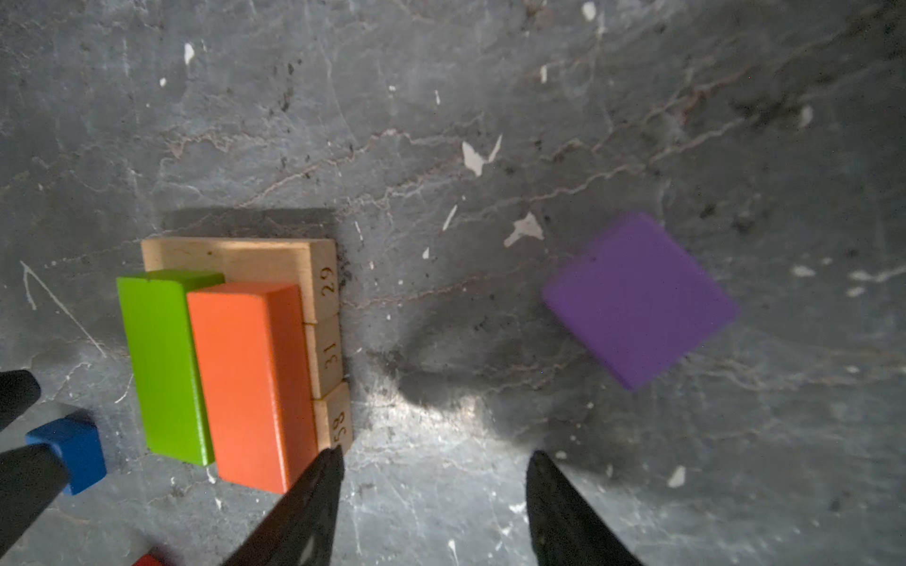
If a tool sweeps the green block located at (152, 293) leftward in the camera image, does the green block located at (152, 293) get closer to the purple block located at (633, 297)? -> No
Suppose a coordinate system puts the purple block located at (633, 297) at a higher x than the green block located at (152, 293). Toward which image side, right or left, does x increase? -> Right
